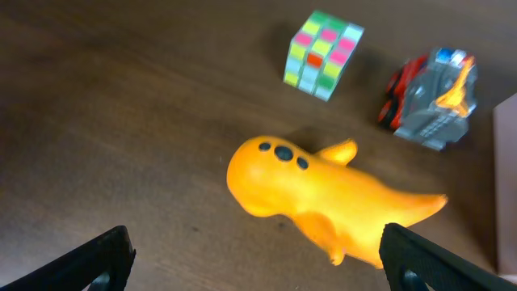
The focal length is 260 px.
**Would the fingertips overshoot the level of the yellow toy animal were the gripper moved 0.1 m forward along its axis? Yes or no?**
yes

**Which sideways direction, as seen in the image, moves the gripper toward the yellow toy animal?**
right

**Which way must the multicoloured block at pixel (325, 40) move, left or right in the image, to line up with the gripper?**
left

